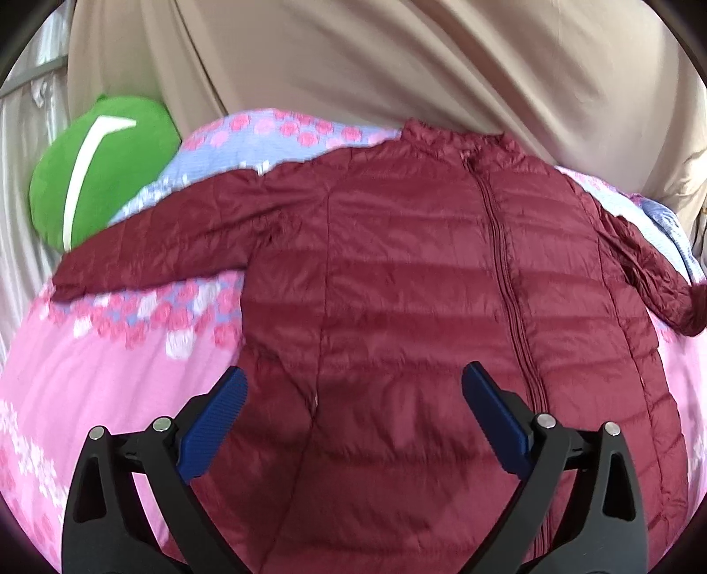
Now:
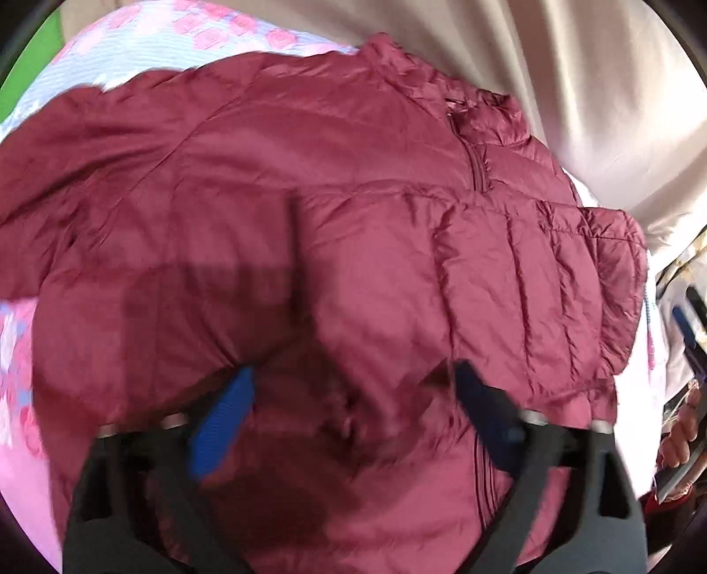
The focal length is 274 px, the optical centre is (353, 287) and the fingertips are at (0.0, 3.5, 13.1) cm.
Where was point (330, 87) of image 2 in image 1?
[392, 162]
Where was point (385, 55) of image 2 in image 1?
[418, 134]
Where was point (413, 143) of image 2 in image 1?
[442, 182]
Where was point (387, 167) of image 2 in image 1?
[431, 196]
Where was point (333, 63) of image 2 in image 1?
[389, 147]
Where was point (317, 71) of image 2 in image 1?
[382, 154]
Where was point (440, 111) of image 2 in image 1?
[456, 161]
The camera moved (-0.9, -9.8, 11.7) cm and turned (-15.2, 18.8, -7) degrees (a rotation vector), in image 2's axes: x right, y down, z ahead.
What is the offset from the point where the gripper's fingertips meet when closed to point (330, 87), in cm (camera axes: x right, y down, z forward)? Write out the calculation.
Same point in image 1: (392, 162)
Lens distortion: too large to triangulate
Depth ≈ 14.4 cm
Right of the camera ≈ -1.5 cm
Down from the camera ≈ -13.2 cm
From the fingertips = (right, down, depth) - fingertips = (-1.5, -13.2, 14.4) - (0.0, 3.5, 13.1) = (-1.5, -16.7, 1.3) cm
If I closed now, would that point be between the fingertips? no
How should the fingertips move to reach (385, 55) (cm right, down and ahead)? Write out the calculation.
Same point in image 1: (418, 134)
Lens distortion: too large to triangulate
Depth ≈ 16.6 cm
Right of the camera ≈ 2.7 cm
Down from the camera ≈ -19.5 cm
From the fingertips = (right, down, depth) - fingertips = (2.7, -19.5, 16.6) - (0.0, 3.5, 13.1) = (2.7, -23.0, 3.5) cm
If I closed now, would that point be between the fingertips? no
